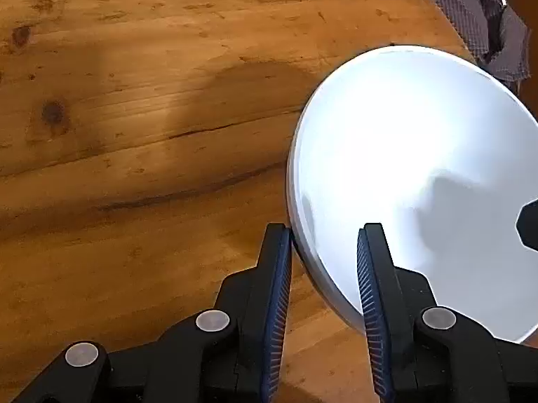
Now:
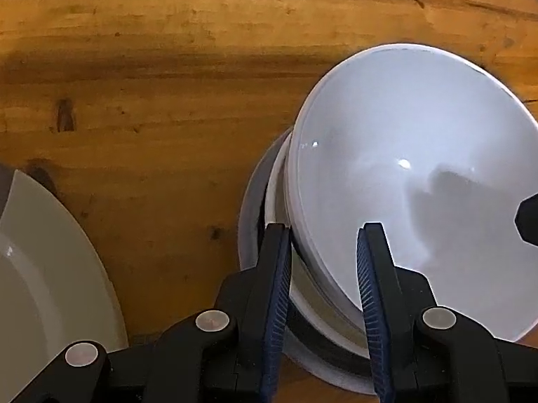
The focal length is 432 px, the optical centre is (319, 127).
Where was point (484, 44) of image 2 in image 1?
hidden
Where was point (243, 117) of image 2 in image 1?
out of view
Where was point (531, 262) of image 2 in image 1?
moved
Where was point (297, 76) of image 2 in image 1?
hidden
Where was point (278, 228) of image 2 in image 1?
on the gripper
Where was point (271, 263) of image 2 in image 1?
on the gripper
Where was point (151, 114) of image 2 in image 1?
out of view
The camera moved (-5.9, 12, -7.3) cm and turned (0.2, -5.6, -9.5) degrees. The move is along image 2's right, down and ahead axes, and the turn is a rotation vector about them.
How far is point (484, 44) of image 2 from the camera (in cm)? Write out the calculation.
In image 1: hidden, so can't triangulate
Depth ≈ 32.5 cm
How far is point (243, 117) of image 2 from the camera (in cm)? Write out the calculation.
In image 1: out of view, so can't triangulate
Depth ≈ 22.4 cm
